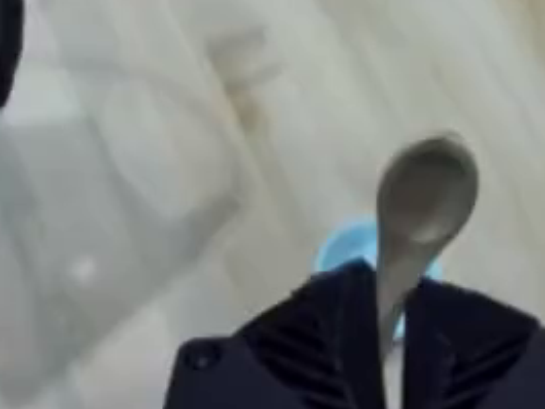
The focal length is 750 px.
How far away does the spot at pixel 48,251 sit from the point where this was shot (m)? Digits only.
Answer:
0.48
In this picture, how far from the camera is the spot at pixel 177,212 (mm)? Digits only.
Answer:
493
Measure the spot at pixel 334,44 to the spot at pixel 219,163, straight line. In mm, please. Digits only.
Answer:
125
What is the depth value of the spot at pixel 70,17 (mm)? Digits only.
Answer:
557
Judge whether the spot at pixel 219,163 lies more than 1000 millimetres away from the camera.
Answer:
No.
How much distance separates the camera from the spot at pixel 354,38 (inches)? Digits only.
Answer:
22
